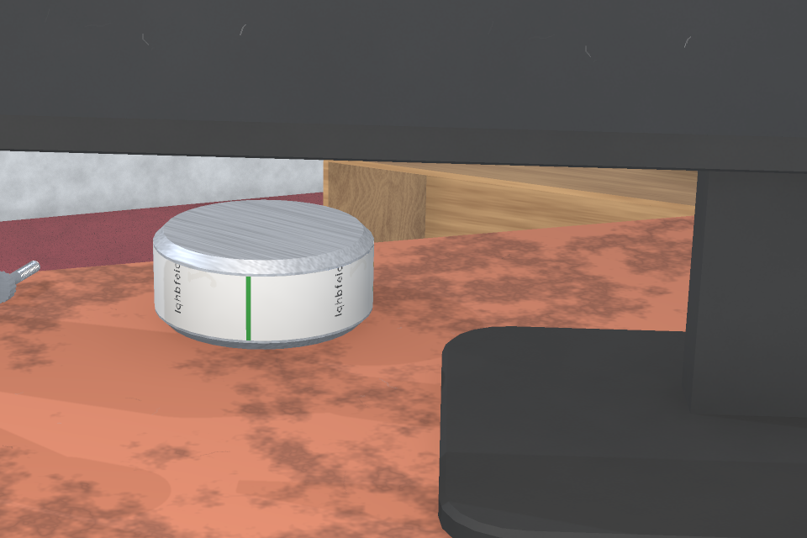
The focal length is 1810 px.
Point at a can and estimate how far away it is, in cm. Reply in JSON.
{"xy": [263, 273], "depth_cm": 65.8}
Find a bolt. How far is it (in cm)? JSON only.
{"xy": [14, 279], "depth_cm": 71.9}
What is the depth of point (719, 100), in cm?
55.3
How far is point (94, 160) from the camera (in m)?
3.901
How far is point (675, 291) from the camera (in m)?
0.744
